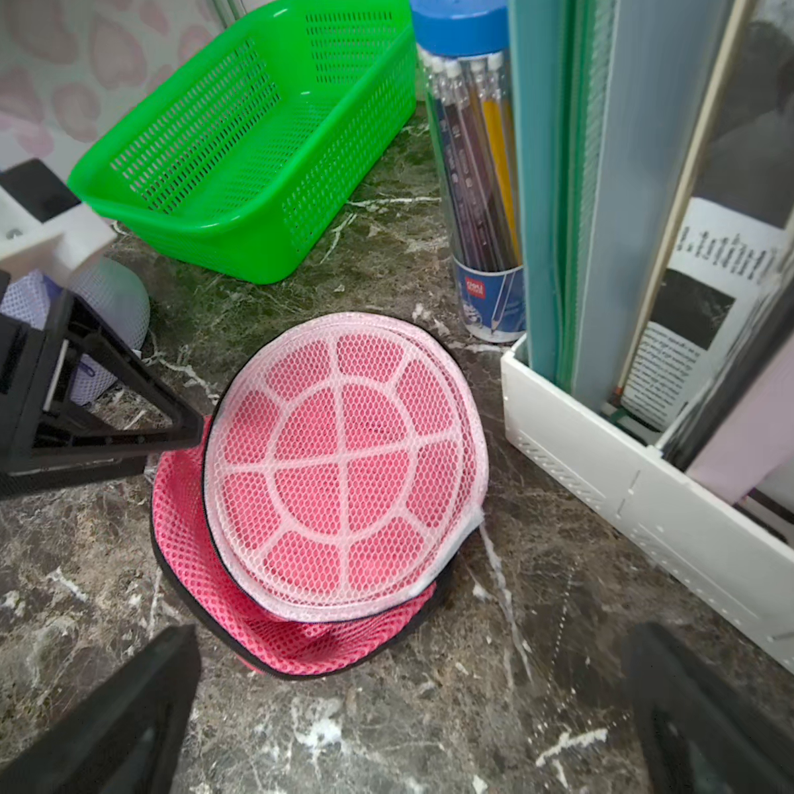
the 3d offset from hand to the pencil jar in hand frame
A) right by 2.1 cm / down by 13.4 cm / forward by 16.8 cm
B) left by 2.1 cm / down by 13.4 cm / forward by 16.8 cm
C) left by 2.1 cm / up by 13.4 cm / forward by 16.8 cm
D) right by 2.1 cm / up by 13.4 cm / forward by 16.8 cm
D
